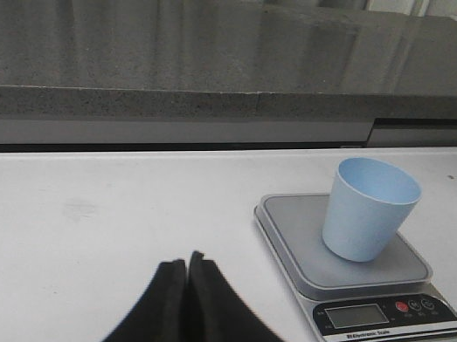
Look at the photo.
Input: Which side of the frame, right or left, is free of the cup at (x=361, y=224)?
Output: left
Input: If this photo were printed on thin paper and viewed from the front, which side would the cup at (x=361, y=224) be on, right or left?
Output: right
